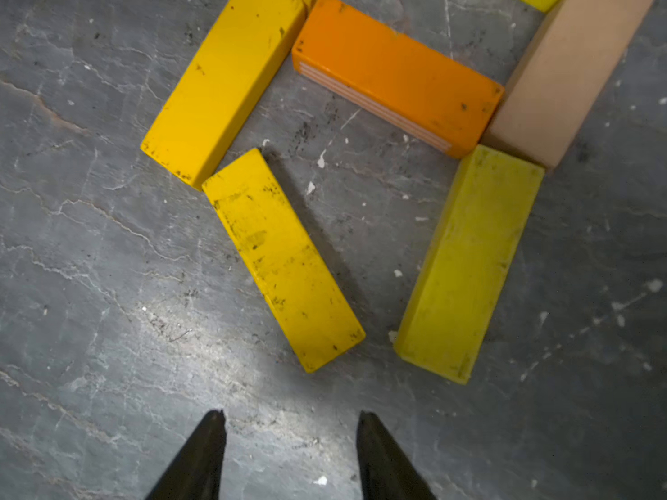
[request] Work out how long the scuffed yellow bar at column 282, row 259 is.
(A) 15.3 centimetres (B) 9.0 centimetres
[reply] (B)
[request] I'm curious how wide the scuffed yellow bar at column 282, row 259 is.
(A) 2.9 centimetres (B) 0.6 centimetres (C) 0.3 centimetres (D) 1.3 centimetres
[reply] (A)
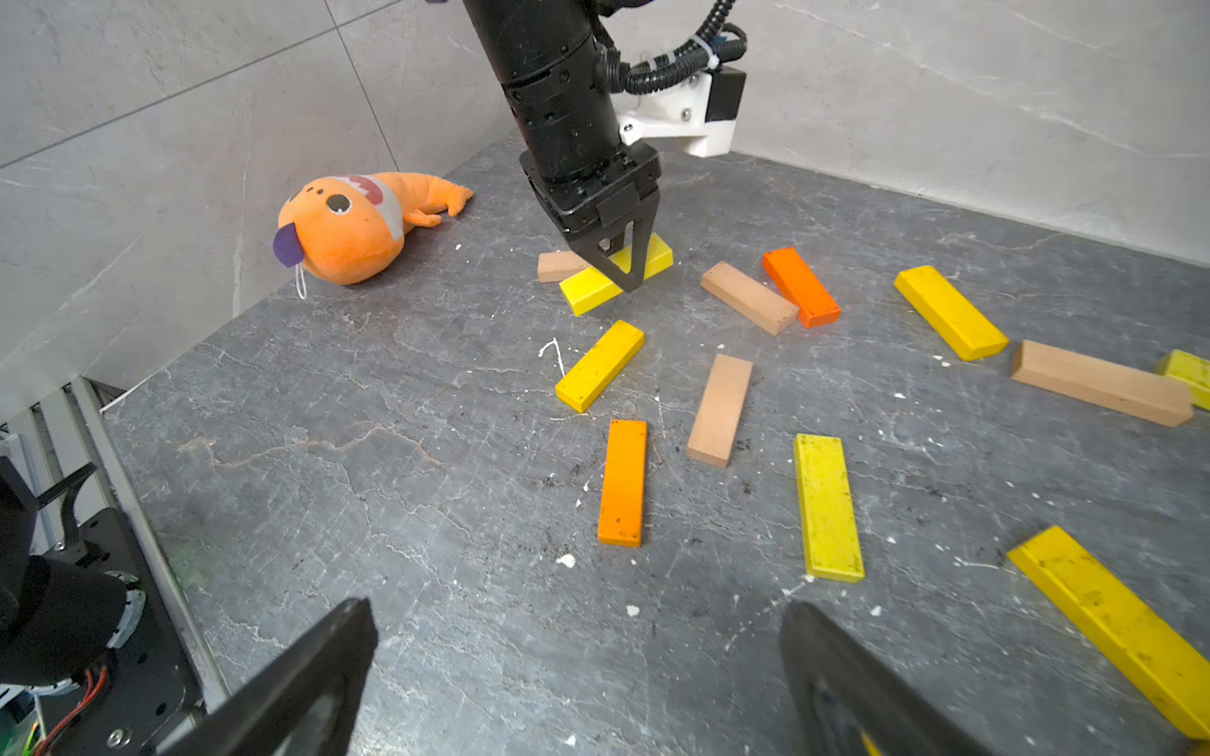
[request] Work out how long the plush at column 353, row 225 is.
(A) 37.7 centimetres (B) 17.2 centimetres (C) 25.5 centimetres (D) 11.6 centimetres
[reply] (B)
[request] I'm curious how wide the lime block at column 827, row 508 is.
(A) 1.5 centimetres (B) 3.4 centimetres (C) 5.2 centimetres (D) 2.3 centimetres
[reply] (B)
